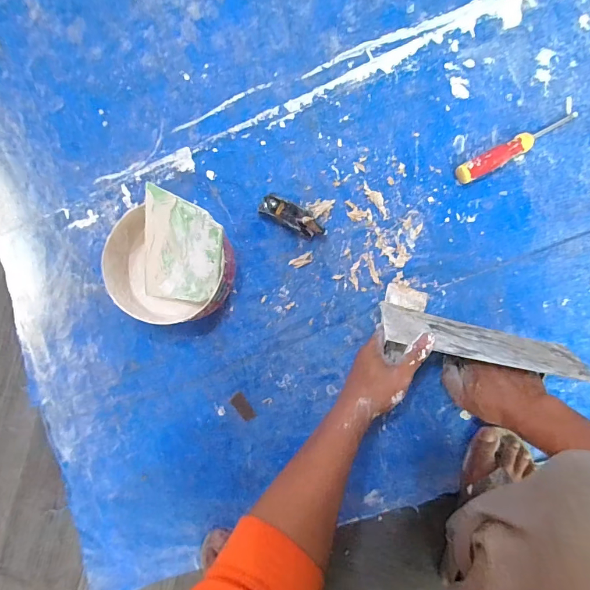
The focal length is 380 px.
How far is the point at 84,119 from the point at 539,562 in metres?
0.75

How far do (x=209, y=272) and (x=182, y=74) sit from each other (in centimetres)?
32.2

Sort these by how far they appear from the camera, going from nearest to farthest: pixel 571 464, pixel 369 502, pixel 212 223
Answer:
pixel 571 464 < pixel 212 223 < pixel 369 502

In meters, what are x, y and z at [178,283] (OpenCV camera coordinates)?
(-0.172, -0.017, 0.561)

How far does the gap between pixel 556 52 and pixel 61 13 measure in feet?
2.47

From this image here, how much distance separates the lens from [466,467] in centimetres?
54.3

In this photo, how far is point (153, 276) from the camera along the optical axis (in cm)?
57.3

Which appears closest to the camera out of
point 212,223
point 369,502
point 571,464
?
point 571,464

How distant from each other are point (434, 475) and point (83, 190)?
695 millimetres

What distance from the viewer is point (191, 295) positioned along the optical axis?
56.4cm

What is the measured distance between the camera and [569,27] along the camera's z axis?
21.64 inches

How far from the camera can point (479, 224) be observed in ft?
1.83

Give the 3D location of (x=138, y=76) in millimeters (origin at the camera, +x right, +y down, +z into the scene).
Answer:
(-248, -344, 606)

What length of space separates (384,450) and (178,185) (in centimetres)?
51.3

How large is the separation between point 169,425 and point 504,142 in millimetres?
650

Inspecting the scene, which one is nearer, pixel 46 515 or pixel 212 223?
pixel 212 223

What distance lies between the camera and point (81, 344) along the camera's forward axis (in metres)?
0.60

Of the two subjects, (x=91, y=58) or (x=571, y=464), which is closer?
(x=571, y=464)

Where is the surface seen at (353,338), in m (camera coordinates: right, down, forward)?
(0.088, 0.067, 0.575)

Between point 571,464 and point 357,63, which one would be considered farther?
point 357,63

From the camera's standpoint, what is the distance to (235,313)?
588 mm

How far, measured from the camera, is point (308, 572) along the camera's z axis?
319mm

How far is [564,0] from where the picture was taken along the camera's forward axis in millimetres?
548
